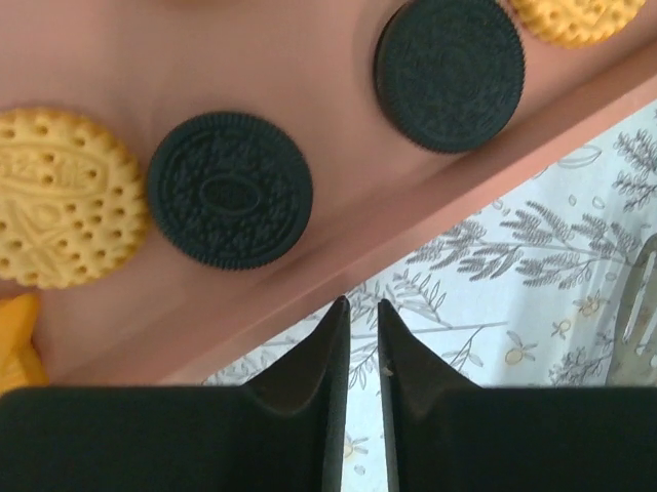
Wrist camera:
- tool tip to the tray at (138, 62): 10.5 cm
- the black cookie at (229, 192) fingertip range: 5.8 cm
